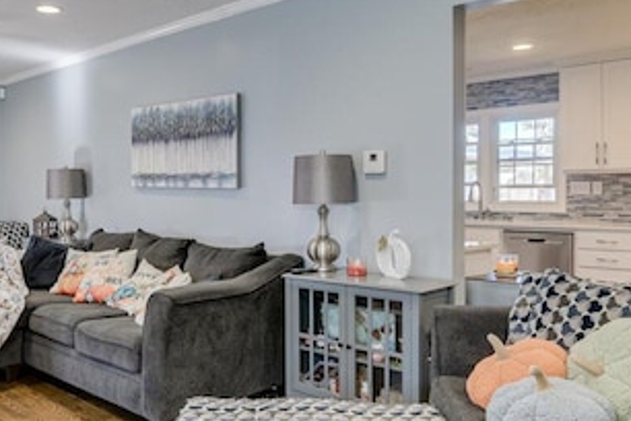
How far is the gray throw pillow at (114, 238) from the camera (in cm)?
514.1
